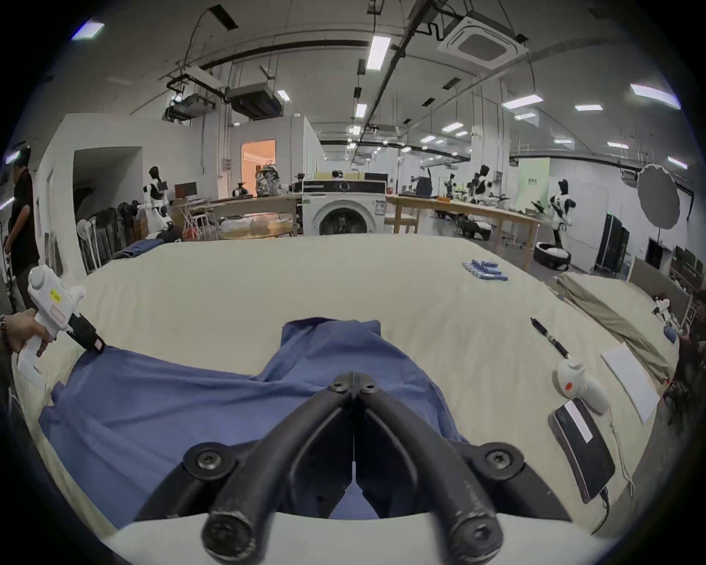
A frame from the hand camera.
far object the spot at pixel <412, 163> vs the spot at pixel <496, 360>: The spot at pixel <412, 163>.
the spot at pixel <357, 133> depth (from camera): 6.92 m.
closest between the spot at pixel <317, 109> and the spot at pixel <207, 183>: The spot at pixel <207, 183>.
